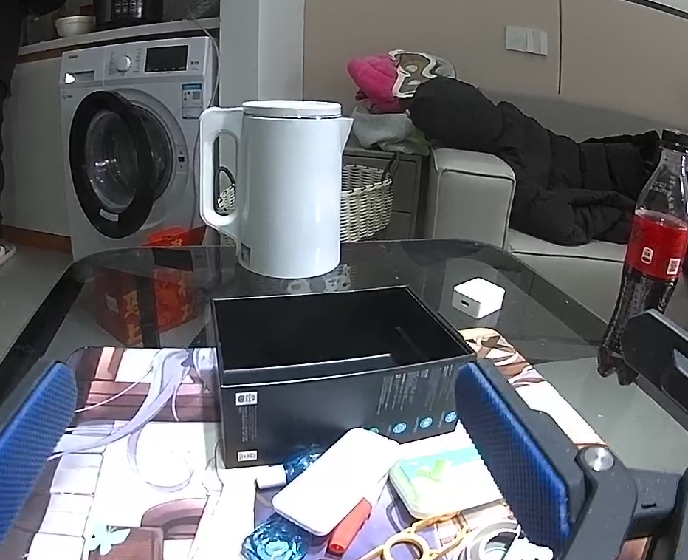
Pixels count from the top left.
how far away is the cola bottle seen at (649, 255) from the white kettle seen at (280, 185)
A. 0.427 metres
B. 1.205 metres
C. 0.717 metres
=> A.
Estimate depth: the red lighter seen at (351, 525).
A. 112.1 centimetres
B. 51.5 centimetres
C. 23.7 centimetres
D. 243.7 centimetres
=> C.
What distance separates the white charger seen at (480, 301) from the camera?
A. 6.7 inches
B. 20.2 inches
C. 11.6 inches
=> B.
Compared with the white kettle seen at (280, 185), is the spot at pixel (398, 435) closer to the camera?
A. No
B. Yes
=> B.
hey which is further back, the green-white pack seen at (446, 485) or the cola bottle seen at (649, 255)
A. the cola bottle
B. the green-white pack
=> A.
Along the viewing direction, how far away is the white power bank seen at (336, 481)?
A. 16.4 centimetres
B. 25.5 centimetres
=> B.
